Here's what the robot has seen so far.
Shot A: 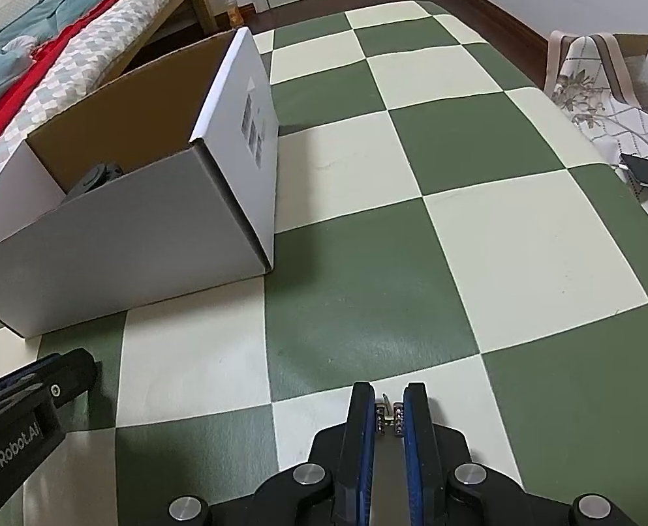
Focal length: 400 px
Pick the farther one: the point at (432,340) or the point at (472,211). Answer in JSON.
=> {"result": "point at (472,211)"}
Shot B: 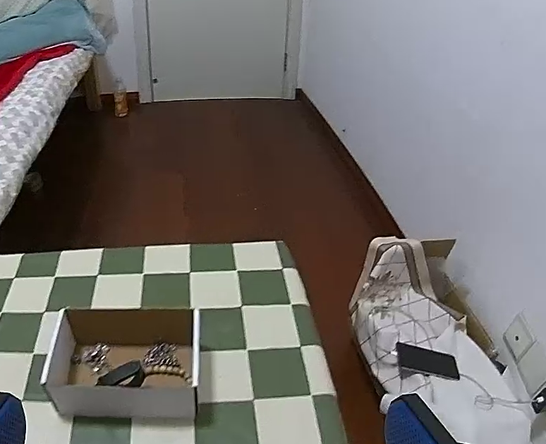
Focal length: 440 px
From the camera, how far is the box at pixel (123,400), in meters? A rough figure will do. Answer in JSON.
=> {"result_m": 0.43}
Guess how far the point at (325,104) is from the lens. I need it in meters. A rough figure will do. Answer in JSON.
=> {"result_m": 2.17}
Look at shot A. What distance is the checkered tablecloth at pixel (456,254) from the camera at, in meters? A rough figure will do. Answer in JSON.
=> {"result_m": 0.15}
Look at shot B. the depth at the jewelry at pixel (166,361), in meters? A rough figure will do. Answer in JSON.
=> {"result_m": 0.52}
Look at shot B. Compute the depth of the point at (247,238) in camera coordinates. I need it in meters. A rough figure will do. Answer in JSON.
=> {"result_m": 1.47}
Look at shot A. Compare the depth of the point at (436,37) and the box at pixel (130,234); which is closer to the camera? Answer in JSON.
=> {"result": "box at pixel (130,234)"}
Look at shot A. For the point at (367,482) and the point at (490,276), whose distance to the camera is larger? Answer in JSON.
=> {"result": "point at (490,276)"}
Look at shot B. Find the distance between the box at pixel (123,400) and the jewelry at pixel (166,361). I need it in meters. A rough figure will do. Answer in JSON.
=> {"result_m": 0.10}
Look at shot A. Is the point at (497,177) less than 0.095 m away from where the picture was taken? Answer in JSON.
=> {"result": false}
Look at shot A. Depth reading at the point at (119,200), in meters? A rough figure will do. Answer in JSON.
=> {"result_m": 0.13}
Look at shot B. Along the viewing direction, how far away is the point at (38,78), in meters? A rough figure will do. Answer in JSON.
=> {"result_m": 1.39}
